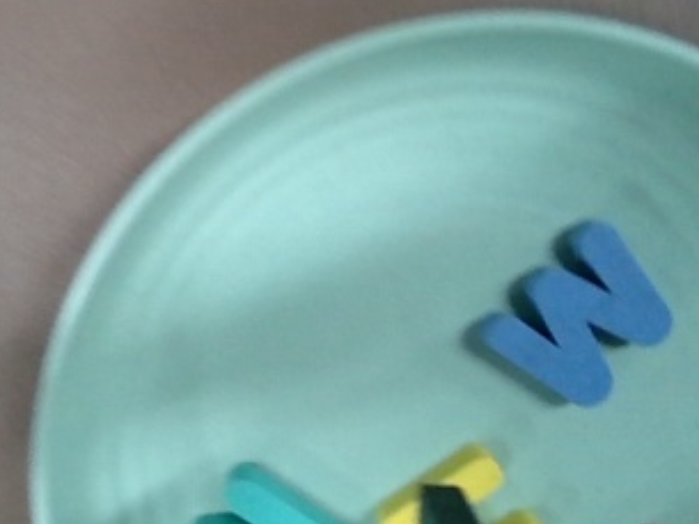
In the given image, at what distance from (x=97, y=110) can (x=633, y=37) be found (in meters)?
0.118

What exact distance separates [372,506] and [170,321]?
0.067m

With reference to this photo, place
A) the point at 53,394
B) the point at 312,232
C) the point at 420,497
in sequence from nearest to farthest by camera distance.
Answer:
the point at 420,497
the point at 53,394
the point at 312,232

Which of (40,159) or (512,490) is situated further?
(512,490)

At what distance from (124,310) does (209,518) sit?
5.6 centimetres

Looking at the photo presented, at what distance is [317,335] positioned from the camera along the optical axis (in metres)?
0.212

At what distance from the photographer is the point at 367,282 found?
0.212 meters

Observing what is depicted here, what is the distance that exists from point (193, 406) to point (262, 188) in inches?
2.13

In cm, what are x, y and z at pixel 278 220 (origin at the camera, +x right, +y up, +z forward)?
(-1.7, 1.0, 20.4)

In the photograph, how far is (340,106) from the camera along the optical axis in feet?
0.636

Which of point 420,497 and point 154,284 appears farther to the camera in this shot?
point 154,284

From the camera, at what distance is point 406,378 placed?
0.711 ft

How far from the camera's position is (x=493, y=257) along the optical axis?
0.214 meters

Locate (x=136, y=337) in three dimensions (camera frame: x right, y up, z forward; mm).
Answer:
(-48, -17, 199)

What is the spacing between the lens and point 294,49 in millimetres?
205

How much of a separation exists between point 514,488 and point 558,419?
20 mm

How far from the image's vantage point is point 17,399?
0.688 ft

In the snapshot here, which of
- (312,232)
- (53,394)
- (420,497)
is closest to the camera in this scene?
(420,497)

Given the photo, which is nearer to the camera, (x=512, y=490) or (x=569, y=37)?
(x=569, y=37)

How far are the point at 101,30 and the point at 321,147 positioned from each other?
0.058 metres

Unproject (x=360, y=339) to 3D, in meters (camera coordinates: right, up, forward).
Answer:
(0.002, -0.018, 0.214)

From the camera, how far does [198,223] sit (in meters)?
0.196

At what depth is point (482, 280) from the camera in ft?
0.706
